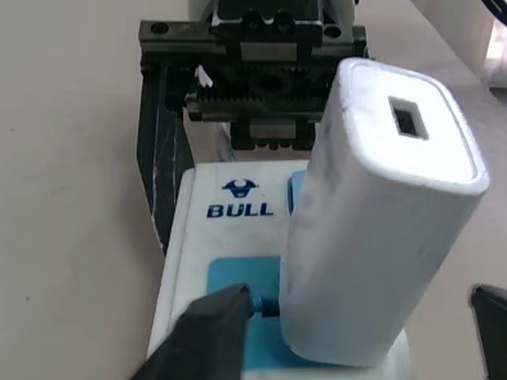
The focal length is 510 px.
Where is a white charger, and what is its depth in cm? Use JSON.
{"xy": [395, 184], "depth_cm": 7.5}
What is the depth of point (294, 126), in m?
0.195
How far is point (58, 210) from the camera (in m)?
0.197
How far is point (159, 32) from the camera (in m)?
0.166
